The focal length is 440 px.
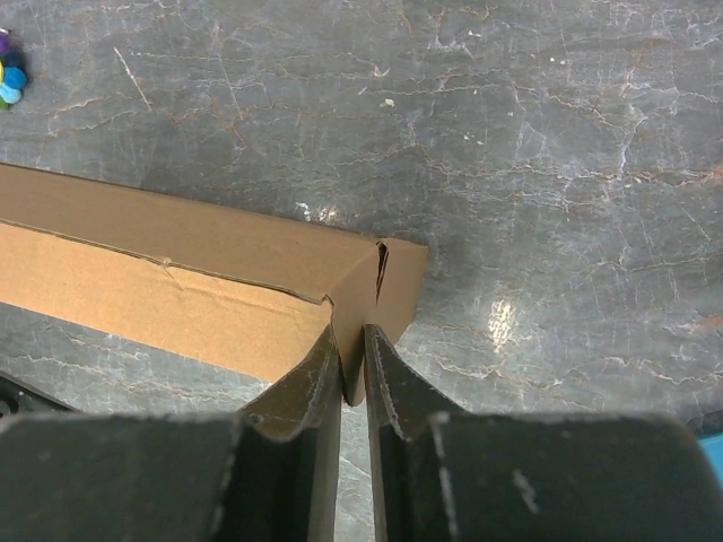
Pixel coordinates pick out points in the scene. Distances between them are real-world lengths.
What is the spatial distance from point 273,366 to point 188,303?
0.140 ft

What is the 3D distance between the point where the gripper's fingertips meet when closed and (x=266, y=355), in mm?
44

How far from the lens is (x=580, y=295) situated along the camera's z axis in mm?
312

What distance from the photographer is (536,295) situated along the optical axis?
1.045ft

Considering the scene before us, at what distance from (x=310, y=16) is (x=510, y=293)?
264 millimetres

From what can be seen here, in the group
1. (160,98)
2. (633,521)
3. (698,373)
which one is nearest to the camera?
(633,521)

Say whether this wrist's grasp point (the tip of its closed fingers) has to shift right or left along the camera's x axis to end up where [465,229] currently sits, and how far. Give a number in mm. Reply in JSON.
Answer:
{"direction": "right", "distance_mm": 81}

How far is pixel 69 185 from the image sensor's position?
8.83 inches

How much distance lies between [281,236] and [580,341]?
242 millimetres

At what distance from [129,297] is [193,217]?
43 mm

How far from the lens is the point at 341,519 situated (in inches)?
14.31

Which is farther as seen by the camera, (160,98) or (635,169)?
(160,98)

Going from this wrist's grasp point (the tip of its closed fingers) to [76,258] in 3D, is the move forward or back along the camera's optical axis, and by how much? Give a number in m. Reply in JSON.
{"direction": "forward", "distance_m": 0.031}

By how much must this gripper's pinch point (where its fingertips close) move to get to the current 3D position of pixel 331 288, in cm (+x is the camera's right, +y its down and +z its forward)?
(-0.7, -1.6, -1.4)

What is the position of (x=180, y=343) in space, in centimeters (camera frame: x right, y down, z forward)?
(-7.5, 3.0, 18.4)

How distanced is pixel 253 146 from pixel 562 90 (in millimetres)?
237

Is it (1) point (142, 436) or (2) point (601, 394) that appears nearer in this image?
(1) point (142, 436)

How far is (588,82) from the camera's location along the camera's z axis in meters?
0.302

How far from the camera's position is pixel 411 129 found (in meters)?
0.332

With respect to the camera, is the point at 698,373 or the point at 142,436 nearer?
the point at 142,436

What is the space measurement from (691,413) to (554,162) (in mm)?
197

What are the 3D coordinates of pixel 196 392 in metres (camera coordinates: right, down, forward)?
(-0.144, 0.106, 0.389)

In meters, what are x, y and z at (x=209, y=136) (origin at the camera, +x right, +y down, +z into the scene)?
(-0.126, -0.115, 0.371)

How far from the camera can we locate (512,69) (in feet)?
1.028

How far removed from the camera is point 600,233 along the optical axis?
30.6 cm

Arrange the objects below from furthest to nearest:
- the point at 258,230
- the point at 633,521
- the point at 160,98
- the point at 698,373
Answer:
1. the point at 160,98
2. the point at 698,373
3. the point at 258,230
4. the point at 633,521

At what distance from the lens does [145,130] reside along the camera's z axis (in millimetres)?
385
